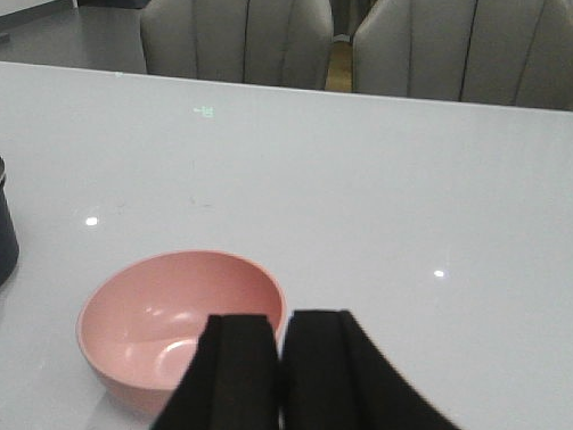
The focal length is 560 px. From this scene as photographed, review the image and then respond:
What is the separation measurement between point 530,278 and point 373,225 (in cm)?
14.7

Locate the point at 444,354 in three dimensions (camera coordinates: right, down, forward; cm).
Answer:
(11.4, 10.1, 41.6)

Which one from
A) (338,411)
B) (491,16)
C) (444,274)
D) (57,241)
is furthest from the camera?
(491,16)

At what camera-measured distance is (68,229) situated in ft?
1.813

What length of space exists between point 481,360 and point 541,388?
0.135 feet

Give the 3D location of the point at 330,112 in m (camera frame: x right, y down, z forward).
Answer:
(0.066, -0.153, 0.830)

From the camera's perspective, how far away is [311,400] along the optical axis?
0.088 metres

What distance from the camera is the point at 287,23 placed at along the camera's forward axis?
131.1 centimetres

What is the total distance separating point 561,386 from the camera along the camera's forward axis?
0.392 m

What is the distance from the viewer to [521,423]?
0.365 metres

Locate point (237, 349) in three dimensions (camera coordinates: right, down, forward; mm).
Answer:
(-8, 23, 97)

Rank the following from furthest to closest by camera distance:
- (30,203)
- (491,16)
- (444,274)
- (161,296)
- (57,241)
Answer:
(491,16)
(30,203)
(57,241)
(444,274)
(161,296)

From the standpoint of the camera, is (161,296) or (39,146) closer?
(161,296)

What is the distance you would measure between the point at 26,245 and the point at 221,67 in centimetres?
97.6

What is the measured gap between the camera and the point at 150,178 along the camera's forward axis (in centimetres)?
65.0

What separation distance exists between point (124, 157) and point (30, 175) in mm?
111

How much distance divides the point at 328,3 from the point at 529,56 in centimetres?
43.5

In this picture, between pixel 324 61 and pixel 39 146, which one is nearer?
pixel 39 146

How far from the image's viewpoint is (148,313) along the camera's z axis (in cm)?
41.0

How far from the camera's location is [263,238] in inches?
21.34

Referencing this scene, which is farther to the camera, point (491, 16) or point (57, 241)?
point (491, 16)

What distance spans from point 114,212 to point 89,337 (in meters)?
0.247

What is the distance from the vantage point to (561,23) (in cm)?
109.4
